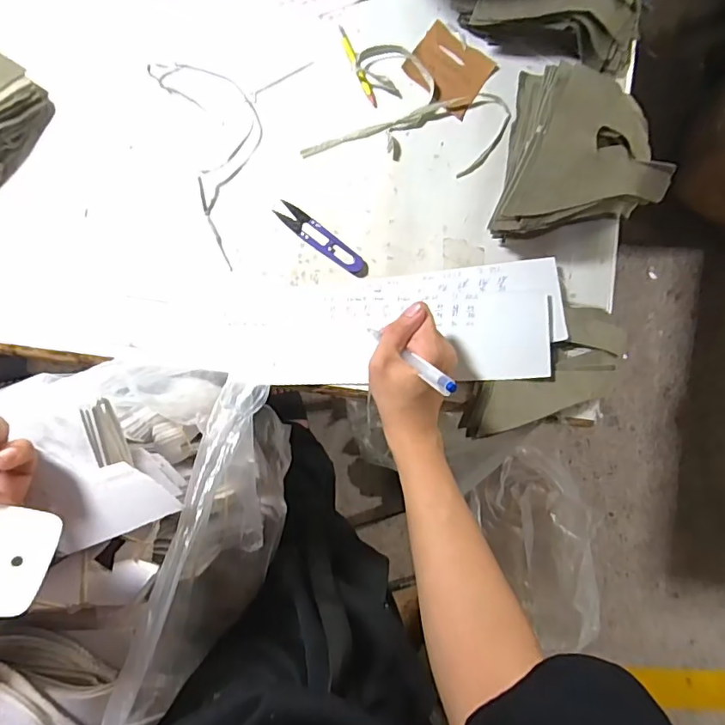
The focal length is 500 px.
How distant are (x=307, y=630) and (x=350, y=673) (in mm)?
47

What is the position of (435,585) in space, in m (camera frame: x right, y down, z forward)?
(0.059, 0.178, 0.401)

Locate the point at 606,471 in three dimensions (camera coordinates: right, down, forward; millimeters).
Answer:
(715, 318, 1468)

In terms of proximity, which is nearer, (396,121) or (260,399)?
(260,399)

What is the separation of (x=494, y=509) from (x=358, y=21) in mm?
1148

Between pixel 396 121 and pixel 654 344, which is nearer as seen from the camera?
pixel 396 121

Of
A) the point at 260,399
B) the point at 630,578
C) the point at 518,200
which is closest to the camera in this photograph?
the point at 260,399

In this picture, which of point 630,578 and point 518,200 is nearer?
point 518,200

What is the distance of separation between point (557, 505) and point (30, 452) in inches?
51.22

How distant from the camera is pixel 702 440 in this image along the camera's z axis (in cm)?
156.8

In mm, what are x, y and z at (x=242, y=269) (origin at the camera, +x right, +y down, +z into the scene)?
(-117, -91, 489)

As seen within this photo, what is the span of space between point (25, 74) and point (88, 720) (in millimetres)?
517

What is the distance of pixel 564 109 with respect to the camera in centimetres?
48.4

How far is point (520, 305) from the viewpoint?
525mm

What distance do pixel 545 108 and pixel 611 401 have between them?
47.50 inches

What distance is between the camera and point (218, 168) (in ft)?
1.603

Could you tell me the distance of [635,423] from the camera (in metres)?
1.502

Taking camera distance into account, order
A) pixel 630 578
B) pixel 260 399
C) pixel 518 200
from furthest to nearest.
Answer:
pixel 630 578 > pixel 518 200 > pixel 260 399

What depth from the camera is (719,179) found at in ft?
4.519

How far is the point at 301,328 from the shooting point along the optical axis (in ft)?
1.623

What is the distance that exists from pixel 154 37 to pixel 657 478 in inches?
64.53

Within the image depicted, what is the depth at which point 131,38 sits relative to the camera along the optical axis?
1.584 ft

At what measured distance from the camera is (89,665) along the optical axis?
0.366 meters
